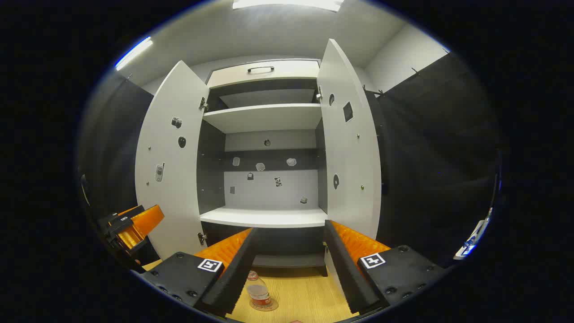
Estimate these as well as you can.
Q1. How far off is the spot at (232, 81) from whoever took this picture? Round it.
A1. Looks like 0.48 meters.

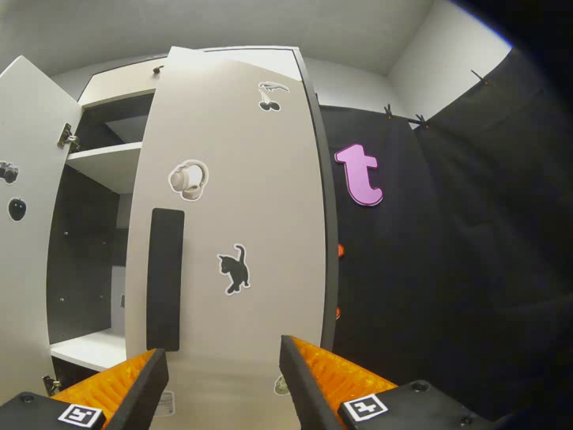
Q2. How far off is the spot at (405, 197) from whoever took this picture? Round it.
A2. Looks like 0.98 meters.

